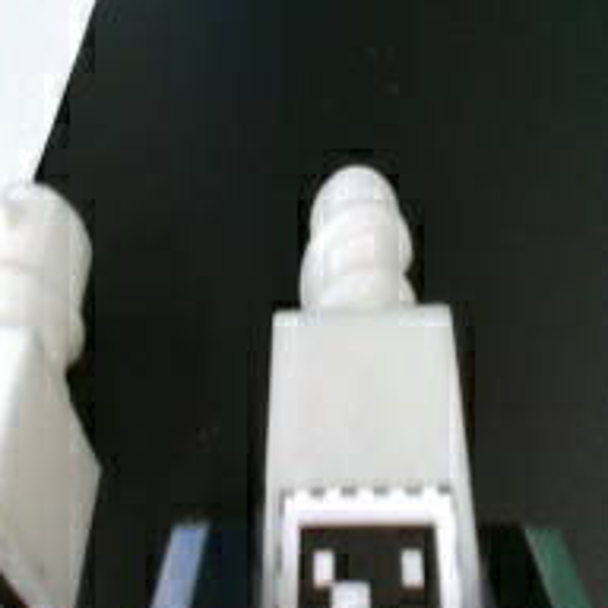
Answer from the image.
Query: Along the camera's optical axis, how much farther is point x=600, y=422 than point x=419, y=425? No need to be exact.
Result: 4 centimeters.
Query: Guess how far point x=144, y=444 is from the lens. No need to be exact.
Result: 11 centimeters.
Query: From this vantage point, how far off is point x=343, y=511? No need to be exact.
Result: 7 centimeters.
